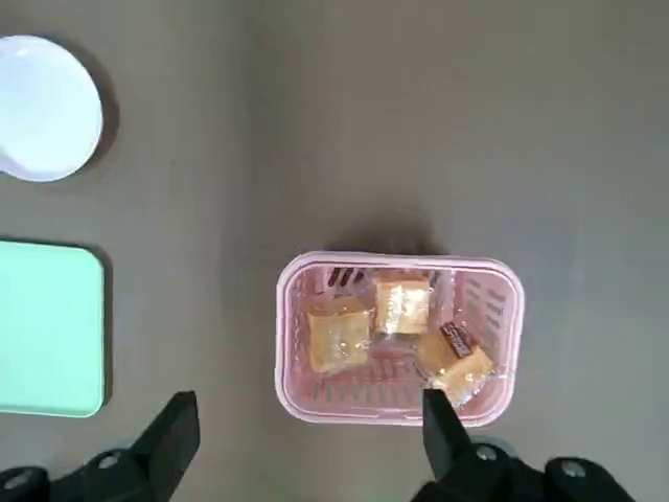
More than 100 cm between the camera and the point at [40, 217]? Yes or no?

No.

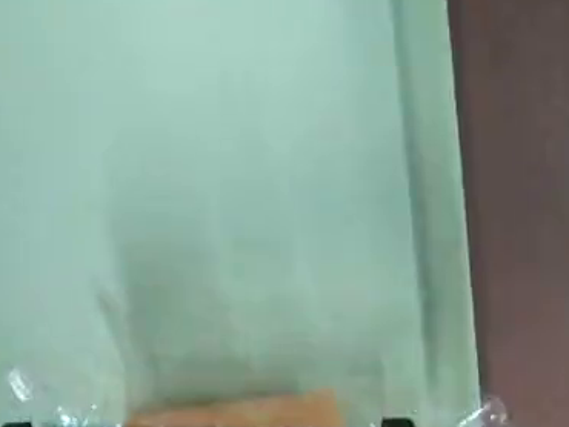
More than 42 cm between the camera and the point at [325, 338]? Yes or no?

No.

